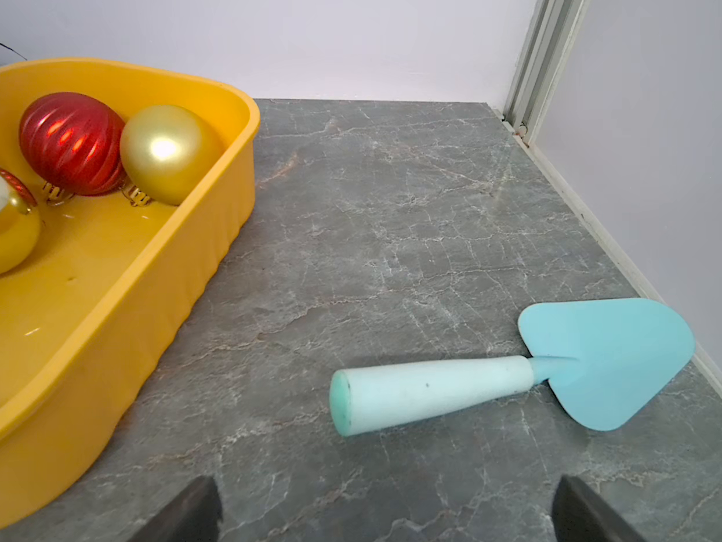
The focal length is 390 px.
Point (199, 379) has a depth from the camera of 7.7 inches.
Of point (151, 224) and point (551, 101), the one sitting further away is point (551, 101).
Point (354, 109) sits 15.8 inches from the camera.
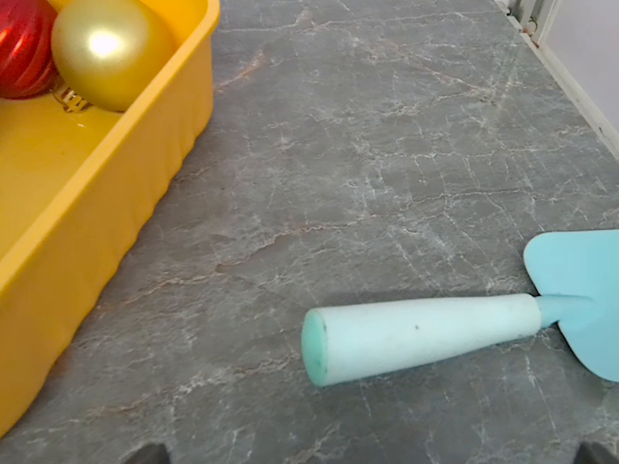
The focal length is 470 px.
Point (72, 442) has a depth from the camera of 6.9 inches.
Of point (18, 155) and point (407, 409), the one sitting further away is point (18, 155).
Point (533, 381) sits 7.4 inches from the camera.
